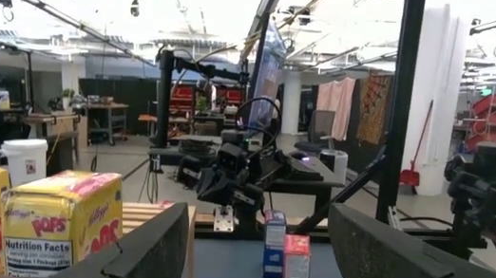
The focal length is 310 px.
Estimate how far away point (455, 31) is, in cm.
377.4
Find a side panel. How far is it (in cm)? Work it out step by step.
Location: (61, 225)
Endpoints: (3, 235), (70, 237)
Size in the image = sqrt((70 - 3)**2 + (237 - 235)**2) = 67 px
Actual size ~ 3.4 cm
Depth = focal length * actual size / size in the image = 310 * 3.4 / 67 = 15.7 cm
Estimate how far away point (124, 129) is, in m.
5.792
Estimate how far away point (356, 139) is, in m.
4.992
